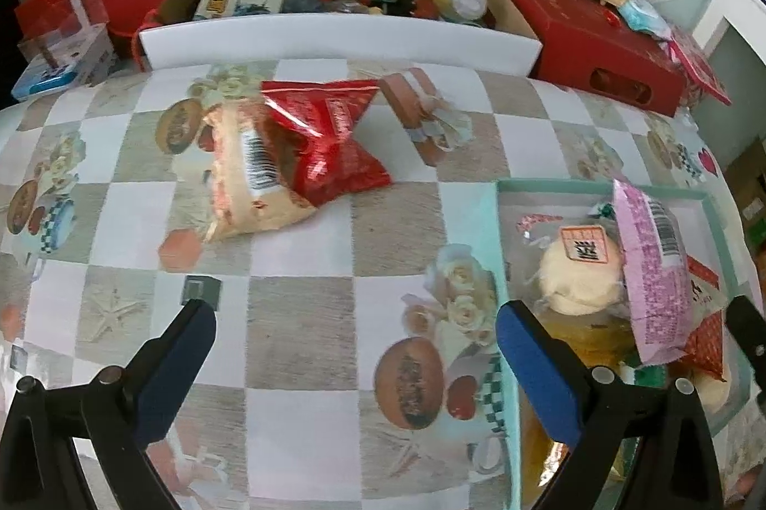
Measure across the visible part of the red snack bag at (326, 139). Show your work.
Real size ~ 7.2 cm
Endpoints: (319, 83), (334, 198)
Size in the image = sqrt((334 - 319)**2 + (198 - 83)**2) = 116 px
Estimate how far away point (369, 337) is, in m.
0.180
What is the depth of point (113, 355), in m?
0.157
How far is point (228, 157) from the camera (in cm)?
18.7
